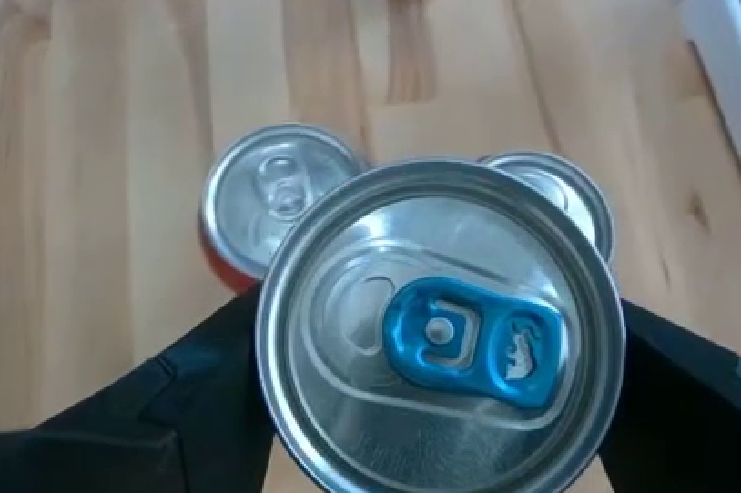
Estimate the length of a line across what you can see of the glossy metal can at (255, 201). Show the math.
True size ≈ 5.3 cm
Opposite edges: (212, 247), (323, 131)
Apparent size = sqrt((323 - 212)^2 + (247 - 131)^2) = 161 px
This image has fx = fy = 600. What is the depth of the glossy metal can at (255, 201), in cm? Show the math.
Depth = focal length * true size / apparent size = 600 * 5.3 / 161 = 19.8 cm
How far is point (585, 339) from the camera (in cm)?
8.4
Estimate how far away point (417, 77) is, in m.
0.343
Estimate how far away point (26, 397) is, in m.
0.283
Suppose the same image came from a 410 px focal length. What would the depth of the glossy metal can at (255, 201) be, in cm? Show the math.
Depth = focal length * true size / apparent size = 410 * 5.3 / 161 = 13.5 cm
